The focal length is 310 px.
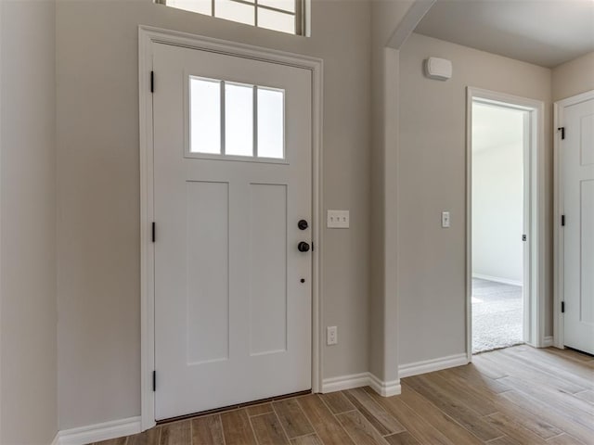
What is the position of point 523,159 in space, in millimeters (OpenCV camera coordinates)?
(2092, -578, 2842)

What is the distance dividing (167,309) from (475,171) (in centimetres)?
640

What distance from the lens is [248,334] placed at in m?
1.82

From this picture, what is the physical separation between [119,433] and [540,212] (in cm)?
347

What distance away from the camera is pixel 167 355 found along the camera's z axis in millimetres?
1665

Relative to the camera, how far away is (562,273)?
2.71 m

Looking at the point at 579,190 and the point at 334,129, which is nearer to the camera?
the point at 334,129

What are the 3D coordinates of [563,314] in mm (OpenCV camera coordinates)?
(2344, 811, 2707)

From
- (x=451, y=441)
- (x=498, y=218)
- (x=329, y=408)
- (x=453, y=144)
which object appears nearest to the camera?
(x=451, y=441)

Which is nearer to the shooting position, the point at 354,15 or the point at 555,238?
the point at 354,15

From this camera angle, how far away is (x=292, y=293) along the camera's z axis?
1.92m

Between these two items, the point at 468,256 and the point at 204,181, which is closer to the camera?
the point at 204,181

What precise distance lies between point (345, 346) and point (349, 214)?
0.87m

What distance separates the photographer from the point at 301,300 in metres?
1.94

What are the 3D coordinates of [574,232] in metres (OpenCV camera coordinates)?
(2.37, 0.08, 2.63)

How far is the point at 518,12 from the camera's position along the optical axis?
2.02m

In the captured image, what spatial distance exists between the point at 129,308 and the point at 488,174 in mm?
6394

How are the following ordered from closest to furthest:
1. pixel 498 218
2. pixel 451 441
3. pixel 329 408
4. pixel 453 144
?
pixel 451 441, pixel 329 408, pixel 453 144, pixel 498 218

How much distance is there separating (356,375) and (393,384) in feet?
0.78

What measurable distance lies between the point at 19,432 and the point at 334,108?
84.7 inches

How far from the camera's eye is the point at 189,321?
171 cm

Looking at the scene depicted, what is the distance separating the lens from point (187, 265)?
1702 millimetres

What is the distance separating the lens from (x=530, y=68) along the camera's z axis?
268cm
